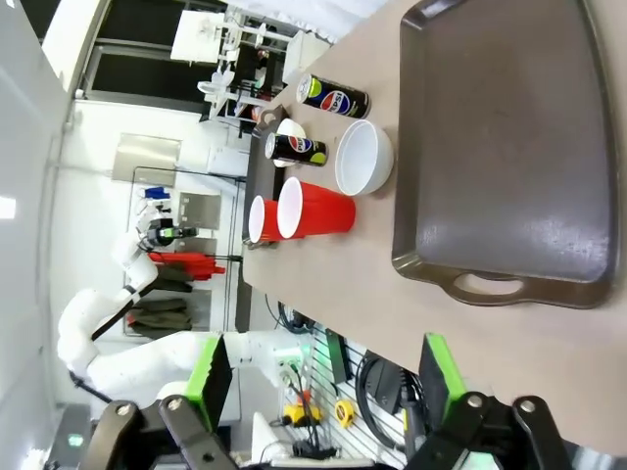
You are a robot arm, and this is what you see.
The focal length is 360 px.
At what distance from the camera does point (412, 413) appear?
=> 55.2 cm
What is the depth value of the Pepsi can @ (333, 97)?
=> 53.1 cm
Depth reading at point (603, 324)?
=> 21.9 cm
